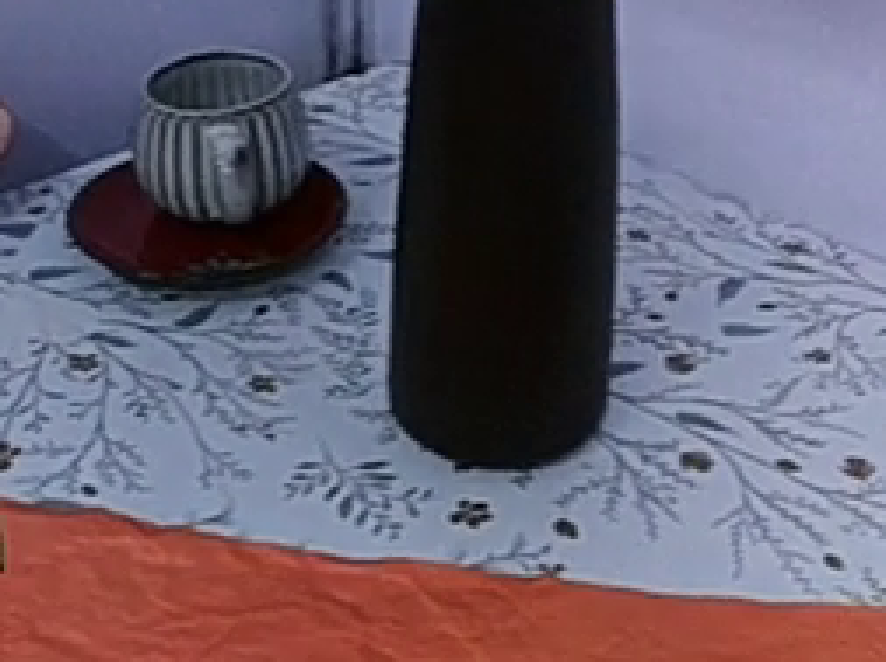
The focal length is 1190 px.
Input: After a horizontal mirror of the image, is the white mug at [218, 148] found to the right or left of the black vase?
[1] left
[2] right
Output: 2
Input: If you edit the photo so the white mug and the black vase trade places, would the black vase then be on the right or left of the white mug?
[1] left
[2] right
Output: 1
